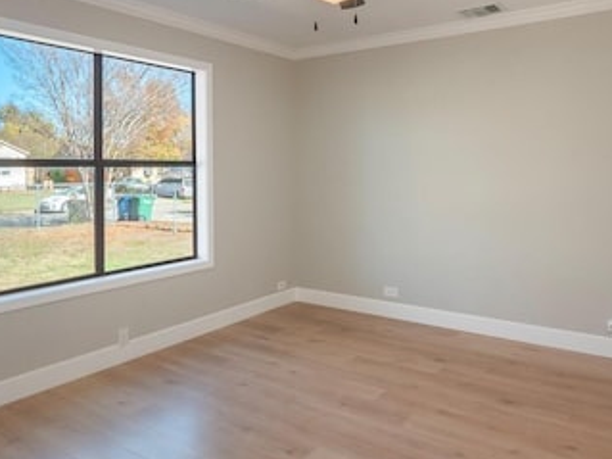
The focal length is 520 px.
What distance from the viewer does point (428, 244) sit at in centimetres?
487

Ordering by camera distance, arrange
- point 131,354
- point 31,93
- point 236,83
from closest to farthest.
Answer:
point 31,93
point 131,354
point 236,83

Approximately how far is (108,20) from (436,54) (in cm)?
283

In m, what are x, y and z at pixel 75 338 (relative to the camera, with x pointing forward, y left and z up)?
(3.58, 1.61, -0.74)

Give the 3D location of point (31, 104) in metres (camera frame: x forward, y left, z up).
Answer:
(3.27, 1.86, 0.85)

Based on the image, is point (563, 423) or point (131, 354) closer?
point (563, 423)

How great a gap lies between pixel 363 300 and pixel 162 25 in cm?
320

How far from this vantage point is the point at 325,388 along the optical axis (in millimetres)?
3561

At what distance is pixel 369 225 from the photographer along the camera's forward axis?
5.18m

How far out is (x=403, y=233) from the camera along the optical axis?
4995 mm

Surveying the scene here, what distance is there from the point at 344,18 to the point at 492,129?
1565 millimetres

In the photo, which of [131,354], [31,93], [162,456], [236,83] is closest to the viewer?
[162,456]

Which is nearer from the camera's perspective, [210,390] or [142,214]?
[210,390]

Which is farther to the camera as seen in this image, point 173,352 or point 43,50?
point 173,352

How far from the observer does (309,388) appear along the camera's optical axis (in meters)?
3.55

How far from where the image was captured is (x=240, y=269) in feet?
16.3

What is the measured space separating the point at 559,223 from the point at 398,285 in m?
1.50

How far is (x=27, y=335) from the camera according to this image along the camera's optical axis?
329cm

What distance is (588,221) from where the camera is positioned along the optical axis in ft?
13.7

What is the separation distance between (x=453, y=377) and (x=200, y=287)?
213 centimetres

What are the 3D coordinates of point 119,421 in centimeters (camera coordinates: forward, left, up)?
(303, 108, -108)

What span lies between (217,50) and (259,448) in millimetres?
3253

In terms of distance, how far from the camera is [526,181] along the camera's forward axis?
4368 millimetres
